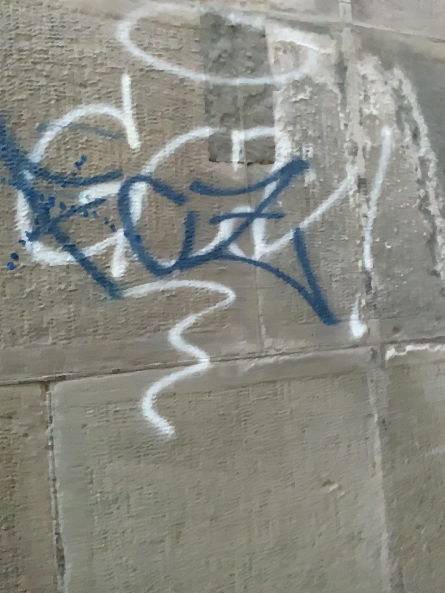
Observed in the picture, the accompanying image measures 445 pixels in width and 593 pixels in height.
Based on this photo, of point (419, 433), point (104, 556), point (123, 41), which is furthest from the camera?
point (419, 433)

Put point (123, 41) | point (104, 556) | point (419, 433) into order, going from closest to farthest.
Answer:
1. point (104, 556)
2. point (123, 41)
3. point (419, 433)

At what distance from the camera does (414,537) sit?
1332 mm

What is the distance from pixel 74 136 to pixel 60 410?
1.99ft

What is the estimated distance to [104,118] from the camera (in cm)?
114

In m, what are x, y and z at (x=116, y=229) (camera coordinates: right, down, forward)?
(-0.24, -0.14, 1.12)

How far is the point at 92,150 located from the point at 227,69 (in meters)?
0.41

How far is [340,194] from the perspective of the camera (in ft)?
4.38

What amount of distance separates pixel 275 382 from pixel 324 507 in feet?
1.13

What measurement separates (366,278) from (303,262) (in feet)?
0.65

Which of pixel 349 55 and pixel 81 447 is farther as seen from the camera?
pixel 349 55

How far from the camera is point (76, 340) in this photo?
108 cm

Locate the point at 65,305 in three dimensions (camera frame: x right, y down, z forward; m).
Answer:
(-0.34, 0.03, 1.08)

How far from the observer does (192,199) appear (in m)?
1.19

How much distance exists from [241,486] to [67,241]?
2.30ft

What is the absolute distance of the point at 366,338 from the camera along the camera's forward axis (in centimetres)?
133

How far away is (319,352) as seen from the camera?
50.1 inches

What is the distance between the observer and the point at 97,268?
43.4 inches

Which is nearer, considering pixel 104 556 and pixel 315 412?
pixel 104 556

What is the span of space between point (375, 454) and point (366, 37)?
45.9 inches

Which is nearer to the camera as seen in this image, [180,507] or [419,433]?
[180,507]

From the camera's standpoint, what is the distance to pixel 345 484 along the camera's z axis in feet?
4.17

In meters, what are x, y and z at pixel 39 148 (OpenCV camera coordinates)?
(-0.40, -0.31, 1.08)
